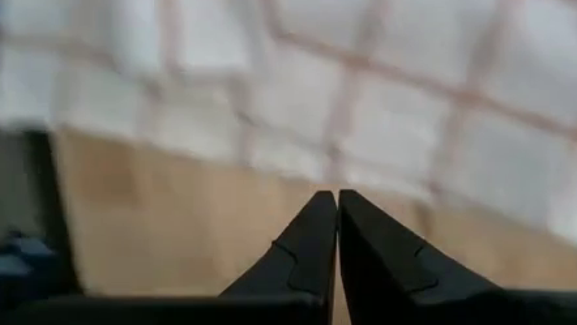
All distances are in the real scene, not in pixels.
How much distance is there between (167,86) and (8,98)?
10.4 cm

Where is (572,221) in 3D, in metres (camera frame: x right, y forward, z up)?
(0.149, 0.219, -0.031)

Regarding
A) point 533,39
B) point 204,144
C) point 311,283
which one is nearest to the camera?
point 311,283

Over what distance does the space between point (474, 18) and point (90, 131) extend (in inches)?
8.77

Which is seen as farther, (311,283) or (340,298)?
(340,298)

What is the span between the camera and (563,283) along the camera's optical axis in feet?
0.747

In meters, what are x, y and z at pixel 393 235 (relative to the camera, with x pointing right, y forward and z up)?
(0.019, 0.077, -0.013)

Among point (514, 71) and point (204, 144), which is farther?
point (204, 144)

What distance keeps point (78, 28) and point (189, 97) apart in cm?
7.6

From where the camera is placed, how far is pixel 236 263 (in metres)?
0.258

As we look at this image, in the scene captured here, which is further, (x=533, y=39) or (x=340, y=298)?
(x=340, y=298)

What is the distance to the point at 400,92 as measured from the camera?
8.58 inches

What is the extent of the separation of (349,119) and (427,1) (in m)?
0.071

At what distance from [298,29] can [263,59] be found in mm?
25

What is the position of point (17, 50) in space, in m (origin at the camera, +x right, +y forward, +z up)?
(-0.161, 0.249, 0.067)

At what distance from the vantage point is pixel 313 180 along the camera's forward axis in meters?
0.237

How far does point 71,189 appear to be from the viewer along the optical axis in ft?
0.869

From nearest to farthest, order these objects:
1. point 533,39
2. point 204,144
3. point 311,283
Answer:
point 311,283 < point 533,39 < point 204,144

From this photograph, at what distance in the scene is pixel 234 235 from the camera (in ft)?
0.832

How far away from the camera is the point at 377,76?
218 millimetres

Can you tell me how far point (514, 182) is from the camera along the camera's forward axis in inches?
8.62

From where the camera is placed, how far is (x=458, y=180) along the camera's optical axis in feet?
0.734

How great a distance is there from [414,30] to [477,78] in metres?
0.040
